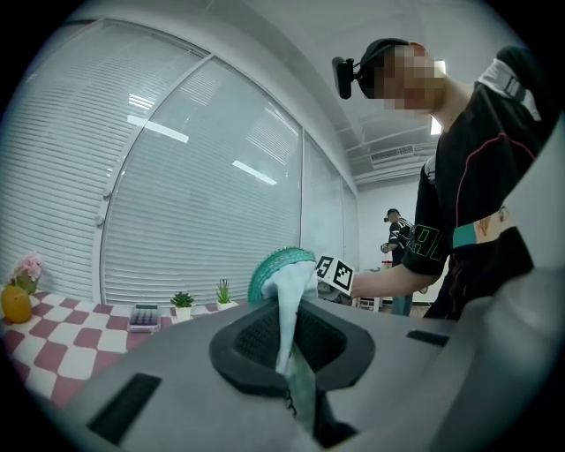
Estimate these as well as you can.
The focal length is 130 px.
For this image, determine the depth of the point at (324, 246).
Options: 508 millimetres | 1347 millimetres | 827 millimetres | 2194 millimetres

1347 millimetres

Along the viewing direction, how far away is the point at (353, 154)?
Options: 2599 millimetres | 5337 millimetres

2599 millimetres

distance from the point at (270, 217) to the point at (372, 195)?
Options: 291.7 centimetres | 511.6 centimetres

291.7 centimetres

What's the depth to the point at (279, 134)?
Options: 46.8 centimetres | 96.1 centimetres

96.1 centimetres

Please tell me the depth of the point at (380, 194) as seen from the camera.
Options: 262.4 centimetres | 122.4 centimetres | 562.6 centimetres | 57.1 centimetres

262.4 centimetres

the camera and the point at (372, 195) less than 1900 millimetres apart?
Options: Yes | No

No

